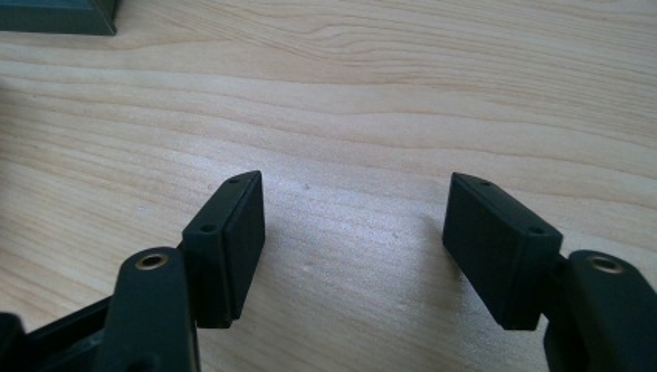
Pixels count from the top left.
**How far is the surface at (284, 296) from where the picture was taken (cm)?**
10.2 centimeters

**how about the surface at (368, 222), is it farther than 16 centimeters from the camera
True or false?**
false

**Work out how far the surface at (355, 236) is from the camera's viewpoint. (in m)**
0.111 meters

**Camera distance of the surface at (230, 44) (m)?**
0.152 meters

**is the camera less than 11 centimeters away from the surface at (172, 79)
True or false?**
false

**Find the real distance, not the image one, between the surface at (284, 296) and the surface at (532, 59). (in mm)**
148 millimeters

